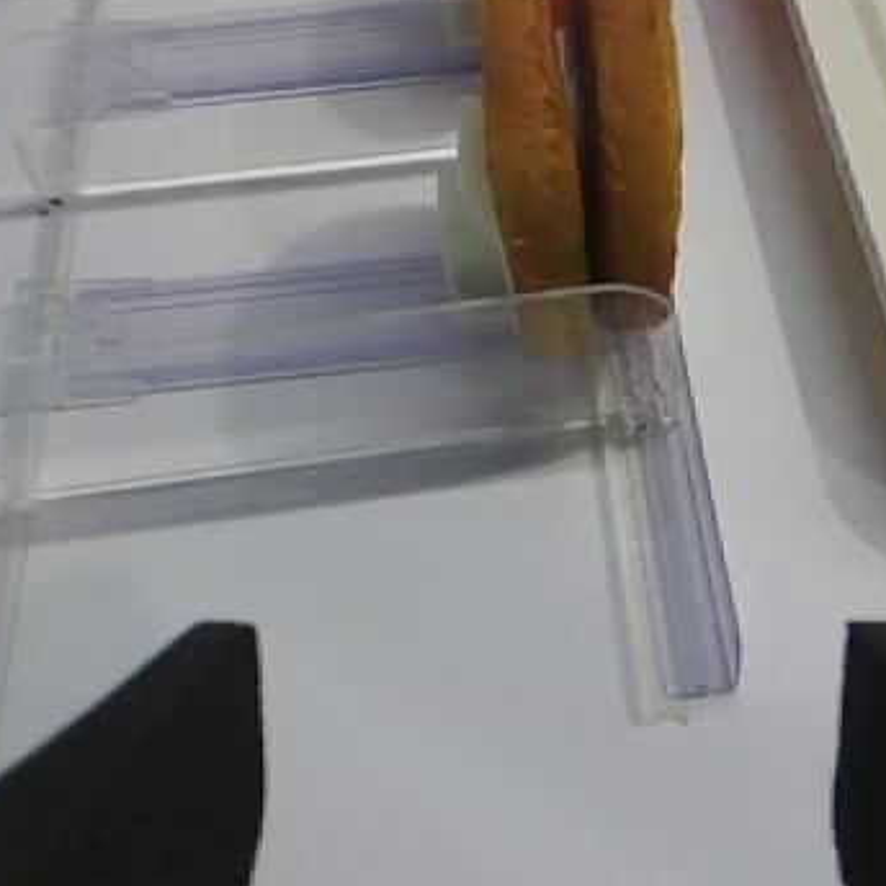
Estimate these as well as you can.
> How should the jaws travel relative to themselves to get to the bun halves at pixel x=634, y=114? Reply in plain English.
For the tool tip to get to the bun halves at pixel x=634, y=114, move it 1.9cm right, 3.3cm up and 16.8cm forward.
